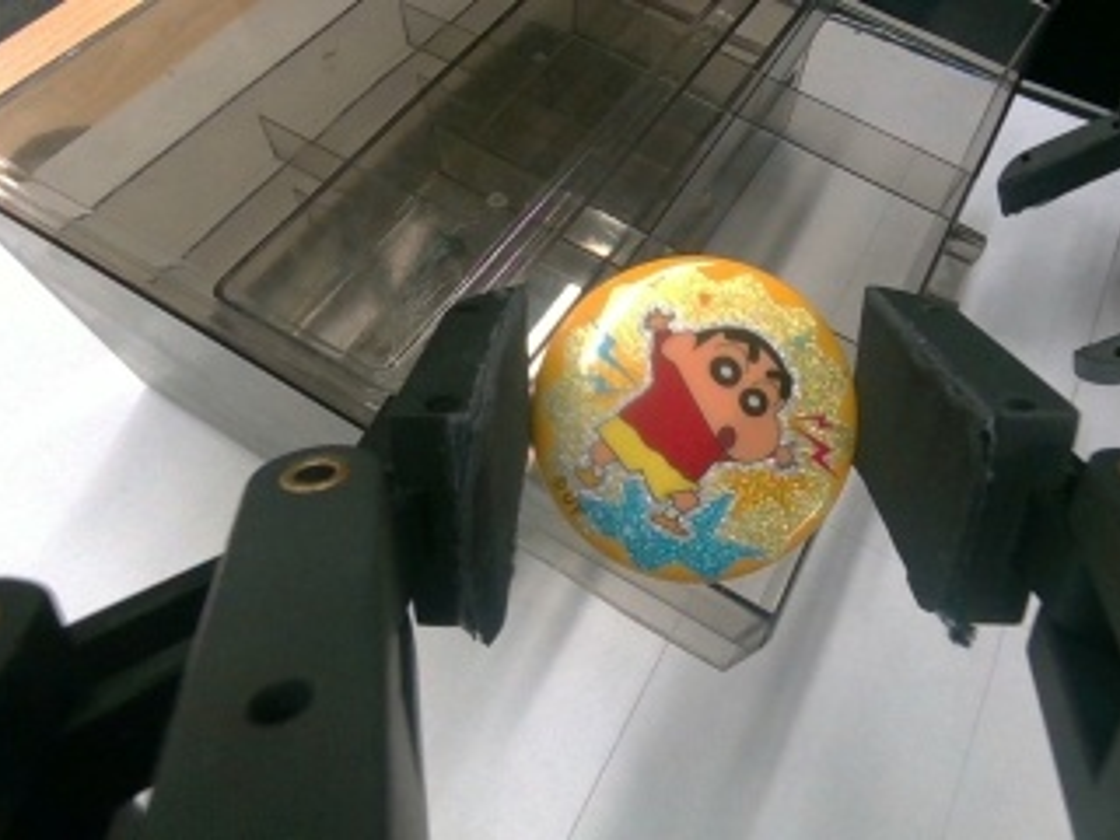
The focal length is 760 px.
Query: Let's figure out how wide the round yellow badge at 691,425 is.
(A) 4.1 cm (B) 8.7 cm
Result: A
